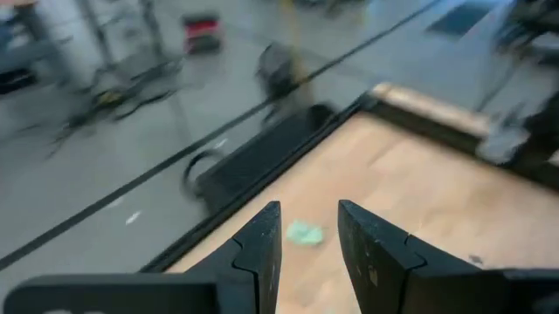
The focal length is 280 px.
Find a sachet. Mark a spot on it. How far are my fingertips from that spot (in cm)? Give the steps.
Where the fingertips would meet: pixel (308, 209), depth ≈ 11.0 cm
Sachet: pixel (304, 231), depth ≈ 47.2 cm
Ahead = object depth - fingertip depth = 47.2 - 11.0 = 36.2 cm
Right of the fingertips ≈ 2.8 cm
Down from the fingertips ≈ 10.1 cm
Straight-line distance = sqrt(ahead^2 + right^2 + down^2) = sqrt(36.2^2 + 2.8^2 + 10.1^2) = 37.7 cm
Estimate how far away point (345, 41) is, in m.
3.23
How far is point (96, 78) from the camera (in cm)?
265.6
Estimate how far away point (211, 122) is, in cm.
214.9
